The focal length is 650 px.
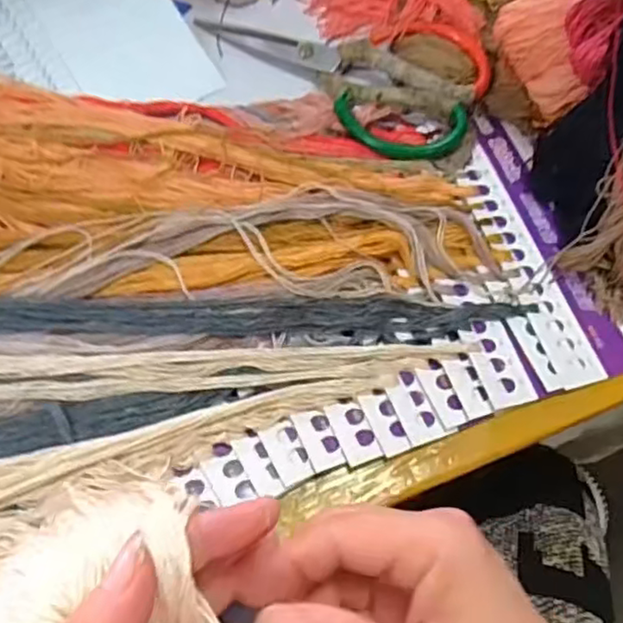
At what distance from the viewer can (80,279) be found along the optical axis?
38.4cm

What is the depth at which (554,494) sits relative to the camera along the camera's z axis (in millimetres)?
542

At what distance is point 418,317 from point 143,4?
31.2cm

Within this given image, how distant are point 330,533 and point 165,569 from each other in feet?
0.17

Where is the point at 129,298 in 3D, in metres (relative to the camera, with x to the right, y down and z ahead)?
(-0.108, -0.008, 0.383)

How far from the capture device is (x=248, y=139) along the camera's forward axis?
1.407 ft

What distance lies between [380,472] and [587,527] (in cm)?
24.5

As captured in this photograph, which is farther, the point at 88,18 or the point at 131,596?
the point at 88,18

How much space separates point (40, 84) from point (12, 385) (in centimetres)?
23.8

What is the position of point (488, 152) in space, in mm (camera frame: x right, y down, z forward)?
(124, -111, 451)

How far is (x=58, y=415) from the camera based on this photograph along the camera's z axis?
0.35m

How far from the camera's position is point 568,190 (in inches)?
16.85

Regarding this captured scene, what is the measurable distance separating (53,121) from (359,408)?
288mm

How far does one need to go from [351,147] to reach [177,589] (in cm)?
32.8

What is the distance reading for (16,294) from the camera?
377 mm

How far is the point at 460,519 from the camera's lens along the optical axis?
7.85 inches

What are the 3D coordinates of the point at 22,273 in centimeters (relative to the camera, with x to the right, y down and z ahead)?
(-17.2, -2.3, 38.5)

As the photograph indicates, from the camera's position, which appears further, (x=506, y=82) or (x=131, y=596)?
(x=506, y=82)

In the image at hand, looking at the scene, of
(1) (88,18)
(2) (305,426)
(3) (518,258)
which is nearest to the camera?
(2) (305,426)

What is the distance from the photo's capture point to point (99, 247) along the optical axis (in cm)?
39.5

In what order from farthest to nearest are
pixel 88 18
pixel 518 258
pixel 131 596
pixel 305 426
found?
1. pixel 88 18
2. pixel 518 258
3. pixel 305 426
4. pixel 131 596

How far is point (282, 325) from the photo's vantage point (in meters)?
0.38

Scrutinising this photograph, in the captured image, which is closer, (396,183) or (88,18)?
(396,183)
